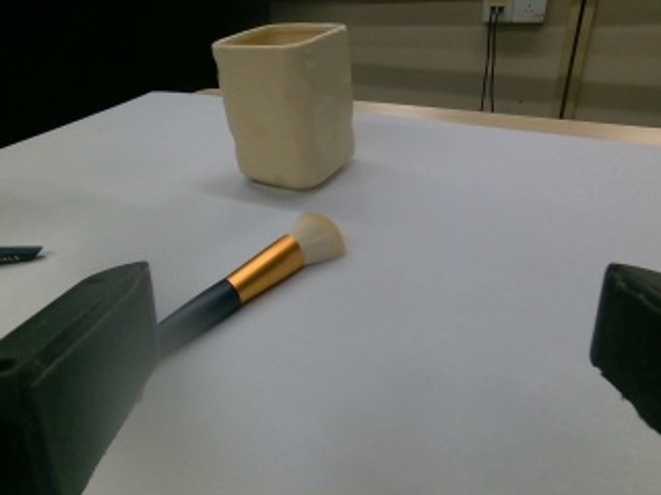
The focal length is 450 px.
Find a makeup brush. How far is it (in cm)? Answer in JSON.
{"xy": [308, 244], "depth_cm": 26.5}
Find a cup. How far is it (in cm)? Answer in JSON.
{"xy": [281, 60], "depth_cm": 29.1}
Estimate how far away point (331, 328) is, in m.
0.231
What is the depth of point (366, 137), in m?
0.439
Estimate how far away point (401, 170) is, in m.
0.373
